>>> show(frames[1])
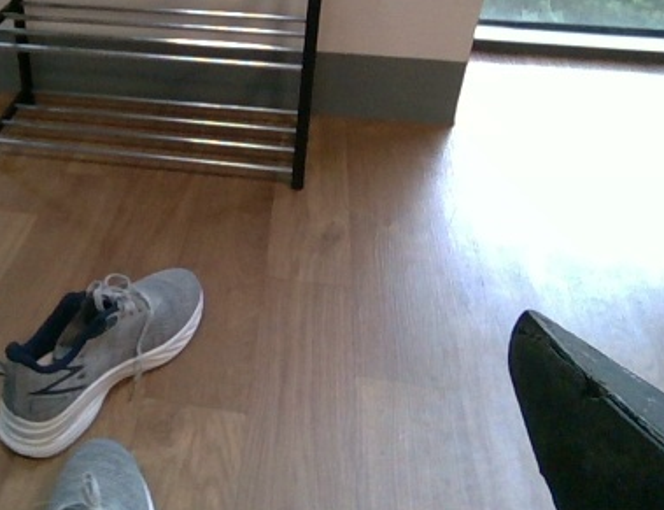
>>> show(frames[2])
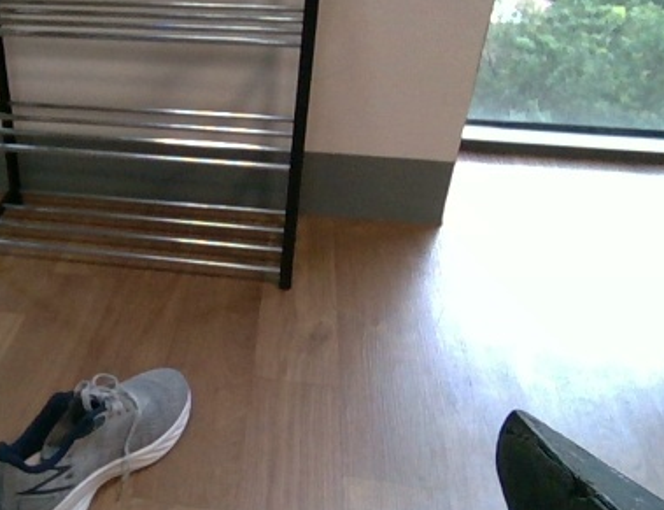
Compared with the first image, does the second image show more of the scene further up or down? up
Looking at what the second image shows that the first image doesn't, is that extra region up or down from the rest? up
